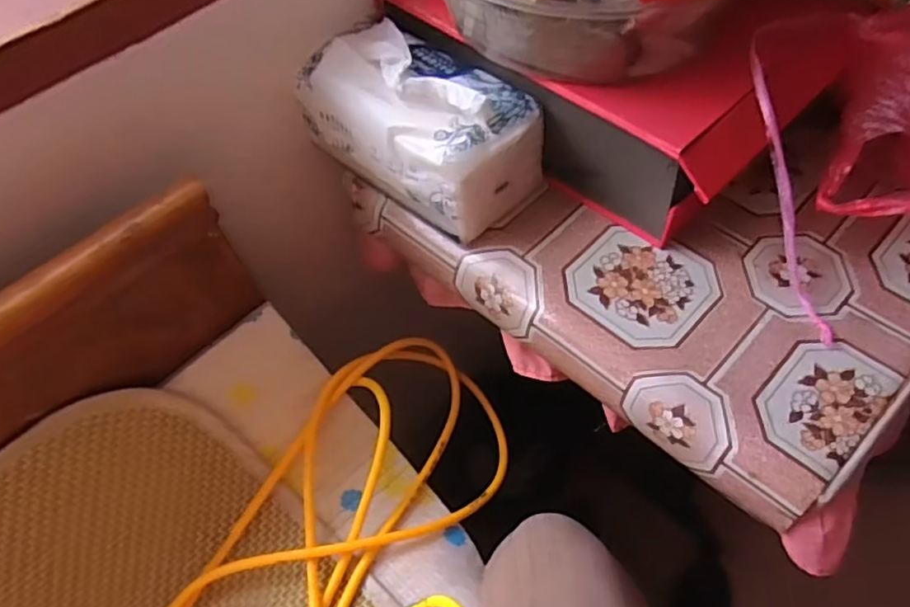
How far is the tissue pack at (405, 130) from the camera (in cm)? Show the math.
Opposite edges: (315, 51), (537, 192)
Actual size: about 19.3 cm
Size in the image = sqrt((537 - 315)^2 + (192 - 51)^2) = 263 px
Focal length: about 650 px
Depth = focal length * actual size / size in the image = 650 * 19.3 / 263 = 47.7 cm
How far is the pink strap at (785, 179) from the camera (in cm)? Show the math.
Opposite edges: (750, 48), (827, 346)
Actual size: about 20.0 cm
Size in the image = sqrt((827 - 750)^2 + (346 - 48)^2) = 308 px
Depth = focal length * actual size / size in the image = 650 * 20.0 / 308 = 42.2 cm
